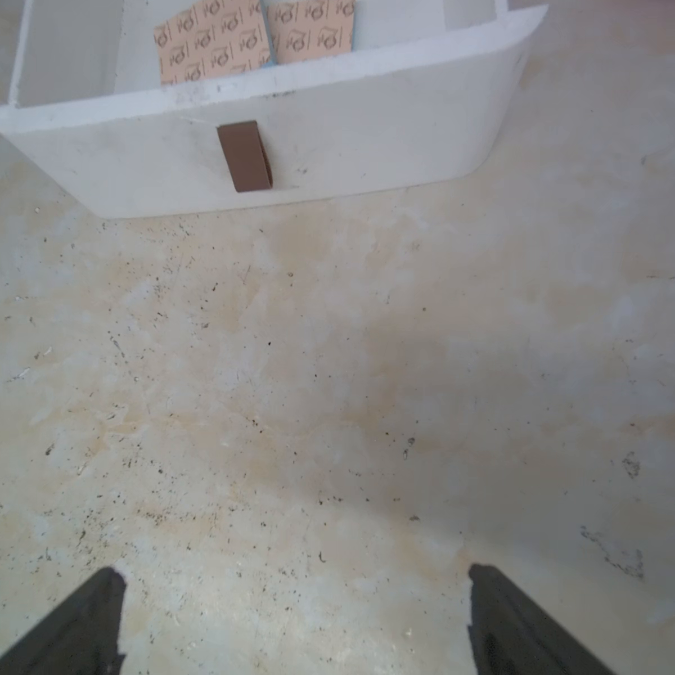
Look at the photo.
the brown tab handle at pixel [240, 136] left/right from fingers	left 3 centimeters
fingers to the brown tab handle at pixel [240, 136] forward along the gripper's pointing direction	14 centimeters
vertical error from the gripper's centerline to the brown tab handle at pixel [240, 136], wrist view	up 9 centimeters
